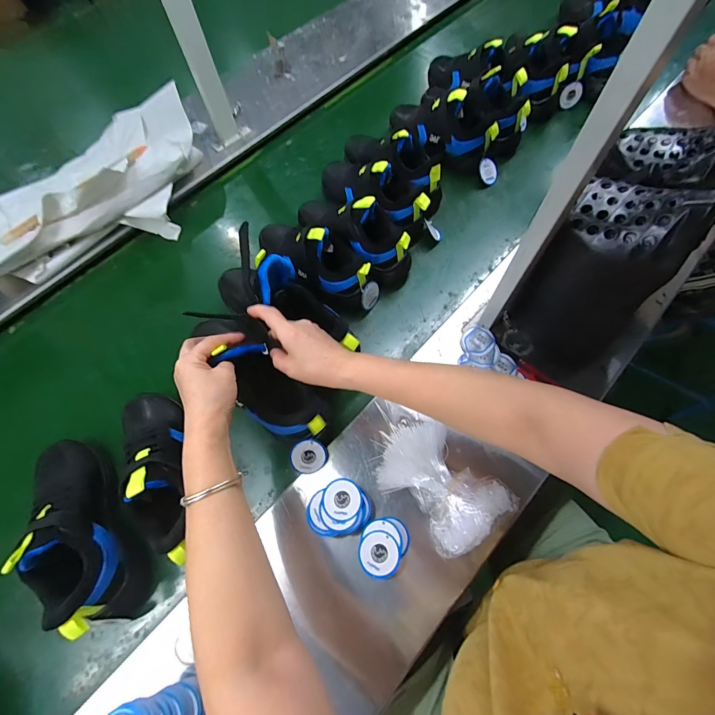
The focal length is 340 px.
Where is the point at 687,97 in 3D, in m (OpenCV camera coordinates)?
(0.742, -0.585, 0.768)

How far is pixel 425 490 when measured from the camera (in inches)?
16.73

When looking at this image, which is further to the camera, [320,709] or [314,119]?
[314,119]

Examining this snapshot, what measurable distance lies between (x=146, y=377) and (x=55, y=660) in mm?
376

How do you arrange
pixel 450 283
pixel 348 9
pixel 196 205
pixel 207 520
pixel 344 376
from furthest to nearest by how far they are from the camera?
pixel 348 9
pixel 196 205
pixel 450 283
pixel 344 376
pixel 207 520

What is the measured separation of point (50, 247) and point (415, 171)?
2.175 feet

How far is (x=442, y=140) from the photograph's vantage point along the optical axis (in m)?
0.680

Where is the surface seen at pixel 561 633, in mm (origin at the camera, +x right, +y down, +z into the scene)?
(157, 213, 264)

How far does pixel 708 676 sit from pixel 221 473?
361 mm

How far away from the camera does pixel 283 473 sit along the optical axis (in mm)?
502

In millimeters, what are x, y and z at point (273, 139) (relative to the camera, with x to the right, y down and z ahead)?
(-188, -486, 763)

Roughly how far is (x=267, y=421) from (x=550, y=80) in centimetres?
86.5

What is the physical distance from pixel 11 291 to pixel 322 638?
859mm

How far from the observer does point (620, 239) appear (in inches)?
13.40

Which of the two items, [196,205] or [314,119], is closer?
[196,205]

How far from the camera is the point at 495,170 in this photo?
0.698 metres

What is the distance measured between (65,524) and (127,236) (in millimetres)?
521

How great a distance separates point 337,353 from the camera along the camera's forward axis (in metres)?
0.397

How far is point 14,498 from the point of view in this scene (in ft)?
1.803

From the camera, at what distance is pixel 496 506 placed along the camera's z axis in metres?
0.397

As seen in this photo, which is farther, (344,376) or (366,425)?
(366,425)

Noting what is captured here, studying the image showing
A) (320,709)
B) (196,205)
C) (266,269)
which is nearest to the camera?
(320,709)

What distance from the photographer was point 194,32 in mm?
575
